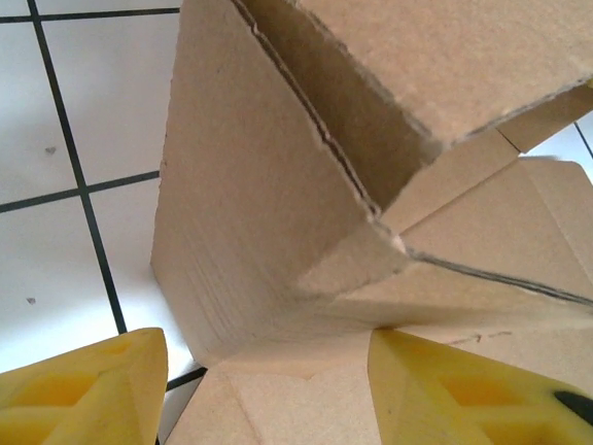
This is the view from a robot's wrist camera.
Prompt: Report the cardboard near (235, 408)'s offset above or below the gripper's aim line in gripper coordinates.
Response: Down 10.1 cm.

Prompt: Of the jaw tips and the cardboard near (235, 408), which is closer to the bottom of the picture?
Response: The cardboard near (235, 408).

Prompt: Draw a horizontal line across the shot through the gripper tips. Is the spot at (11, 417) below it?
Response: Yes.

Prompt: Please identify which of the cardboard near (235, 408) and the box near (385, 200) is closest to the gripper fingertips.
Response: The box.

